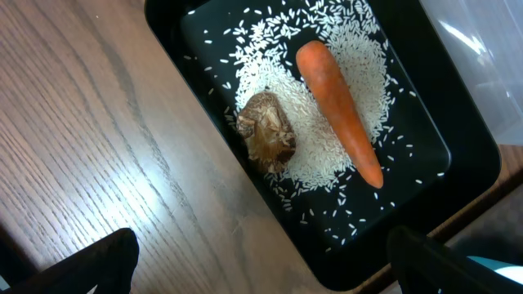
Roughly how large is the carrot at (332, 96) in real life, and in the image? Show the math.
Physical span ~ 13.6 cm
Edge pixels: (306, 44), (378, 188)
Span in the image = sqrt((378 - 306)**2 + (188 - 44)**2) = 161 px
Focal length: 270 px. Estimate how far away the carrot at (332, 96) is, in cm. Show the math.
Distance from the camera = focal length * physical span / span in the image = 270 * 13.6 / 161 = 22.8 cm
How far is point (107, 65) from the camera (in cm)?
21.5
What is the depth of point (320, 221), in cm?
24.4
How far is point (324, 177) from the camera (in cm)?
24.1
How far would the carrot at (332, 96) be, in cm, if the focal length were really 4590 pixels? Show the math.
Distance from the camera = focal length * physical span / span in the image = 4590 * 13.6 / 161 = 387.7 cm
